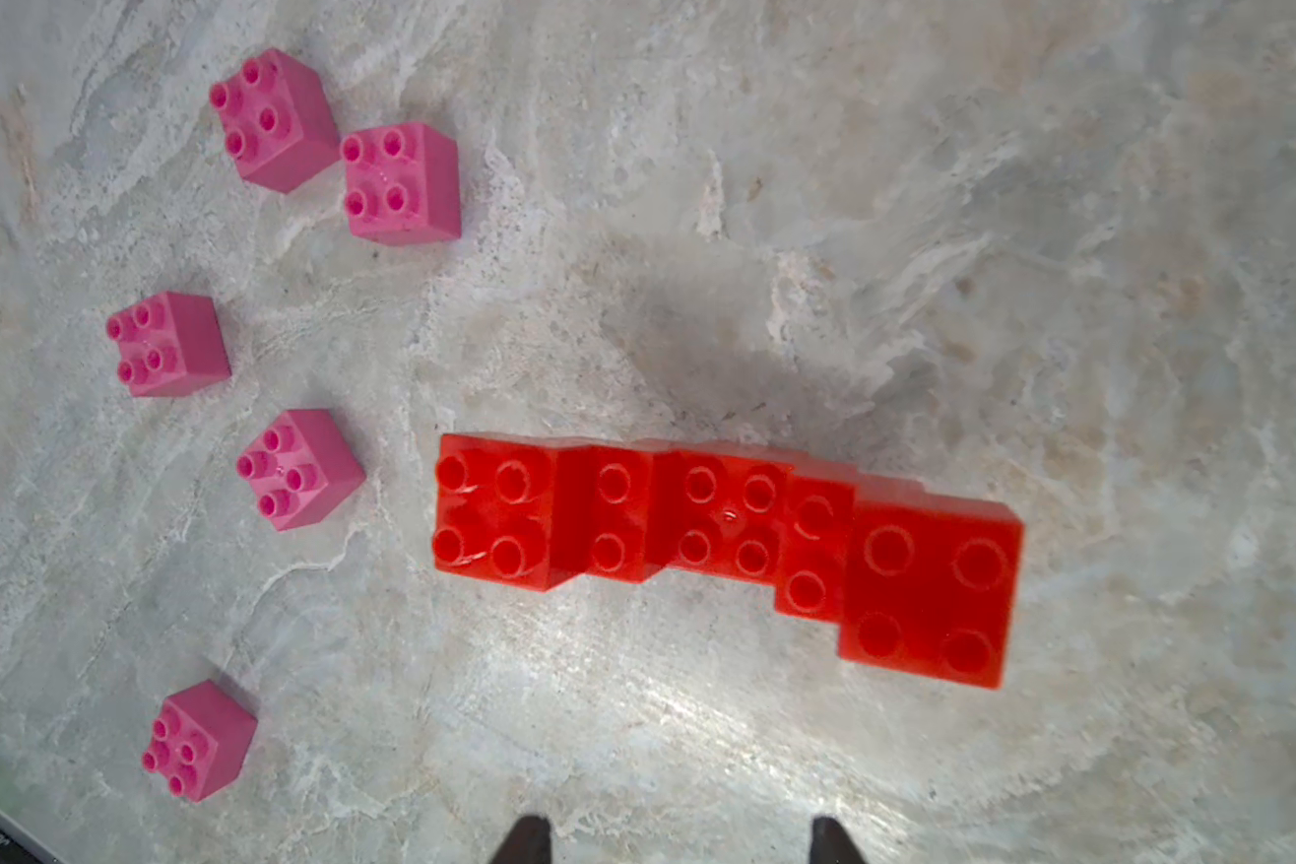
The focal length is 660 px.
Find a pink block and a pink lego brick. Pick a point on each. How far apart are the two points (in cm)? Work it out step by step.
Pink block: at (274, 110), depth ≈ 22.6 cm
Pink lego brick: at (300, 467), depth ≈ 23.9 cm
Difference across the image ≈ 11.3 cm
Depth difference = 23.9 − 22.6 = 1.3 cm
Total distance = √(difference across the image² + depth difference²) = √(11.3² + 1.3²) = 11.4 cm
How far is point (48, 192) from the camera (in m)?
0.291
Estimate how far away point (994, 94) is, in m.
0.187
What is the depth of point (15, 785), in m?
0.338
